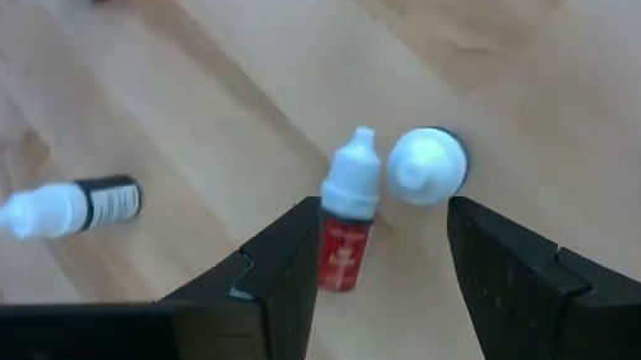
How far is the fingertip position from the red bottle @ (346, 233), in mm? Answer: 16 millimetres.
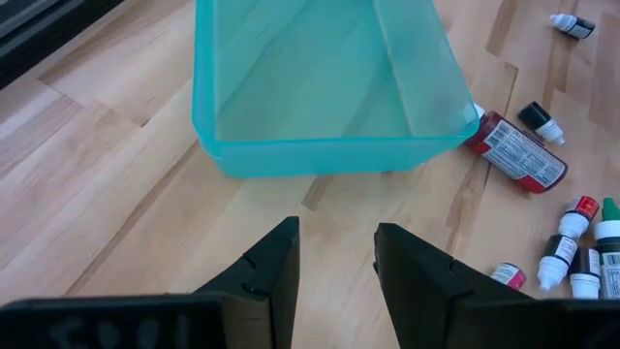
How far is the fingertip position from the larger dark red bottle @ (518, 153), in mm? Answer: 220 millimetres.
